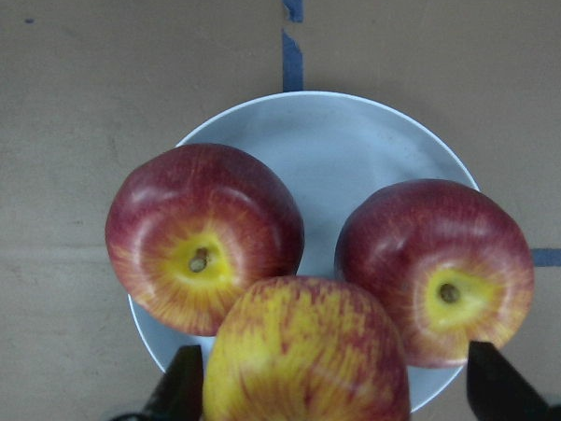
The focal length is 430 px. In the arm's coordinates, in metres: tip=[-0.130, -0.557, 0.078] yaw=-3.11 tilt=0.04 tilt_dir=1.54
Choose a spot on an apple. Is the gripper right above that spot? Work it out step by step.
Apple: pixel (203, 222)
Spot straight below the gripper: (323, 284)
Error right in the picture ≈ -0.045 m
Error up in the picture ≈ 0.050 m
Picture right, in the arm's axes = (cos(yaw), sin(yaw)) = (cos(-3.11), sin(-3.11)) = (-1.000, -0.032)
Picture up, in the arm's axes = (-sin(yaw), cos(yaw)) = (0.032, -1.000)
Move = error right × picture right + error up × picture up = -0.045 × (-1.000, -0.032) + 0.050 × (0.032, -1.000) = (0.047, -0.049) m
Target = tip + move = (-0.130, -0.557) + (0.047, -0.049) = (-0.083, -0.606) m
Distance to move = √(0.047² + (-0.049)²) = 0.068 m
Lined up (within 0.02 m)? 0.068 ≥ 0.02, so no
